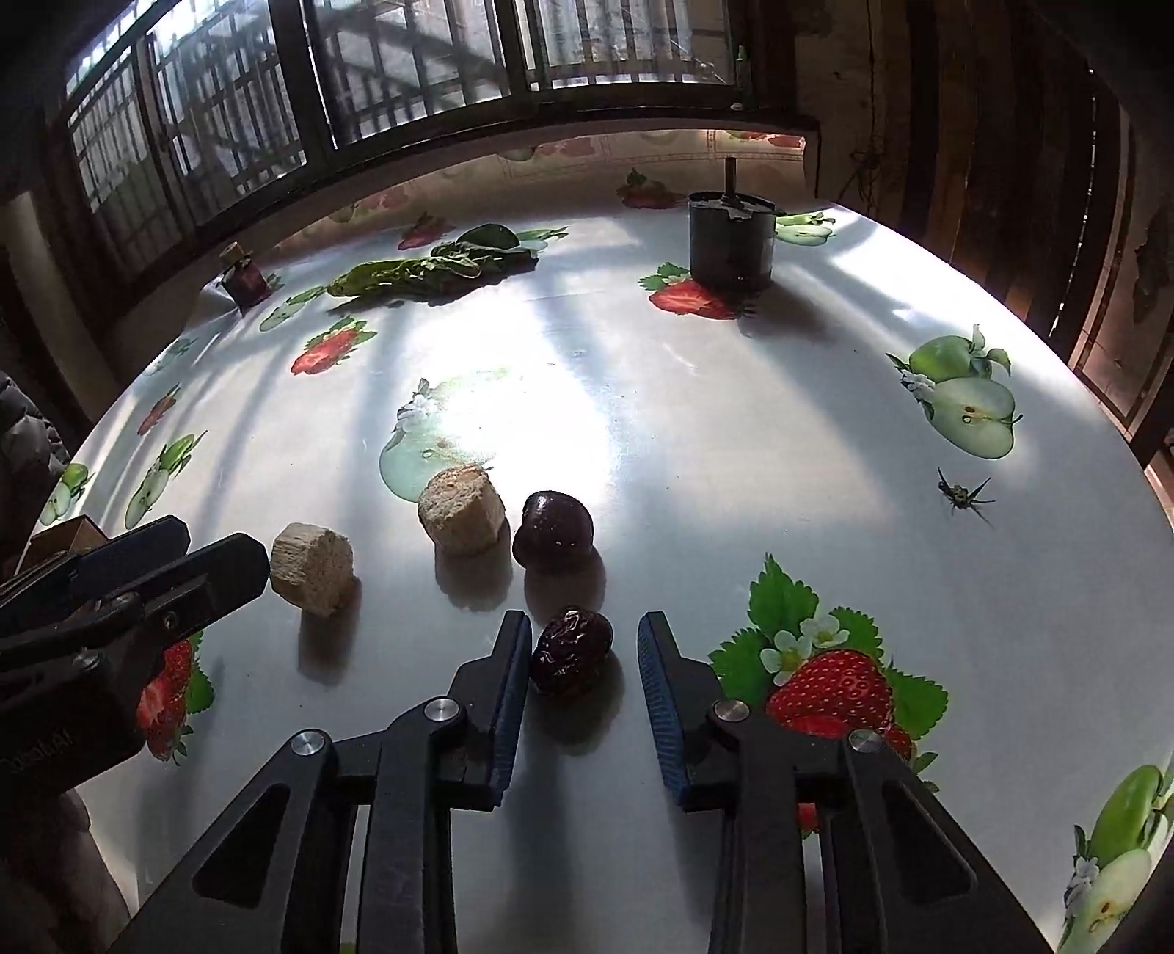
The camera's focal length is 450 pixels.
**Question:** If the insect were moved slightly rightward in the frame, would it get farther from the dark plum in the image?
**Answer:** yes

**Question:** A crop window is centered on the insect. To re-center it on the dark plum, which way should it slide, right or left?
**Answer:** left

